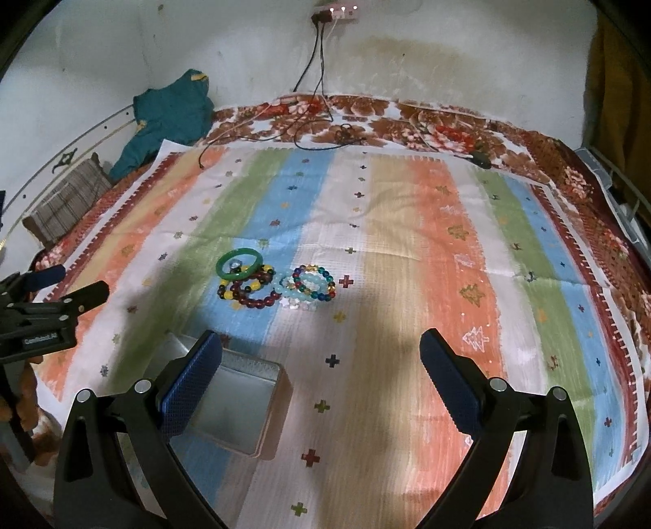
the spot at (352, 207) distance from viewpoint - 46.4 centimetres.
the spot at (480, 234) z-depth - 40.8 centimetres.
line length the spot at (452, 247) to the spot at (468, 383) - 36.6 centimetres.
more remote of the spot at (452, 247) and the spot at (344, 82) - The spot at (344, 82).
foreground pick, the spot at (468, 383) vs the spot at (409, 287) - The spot at (468, 383).
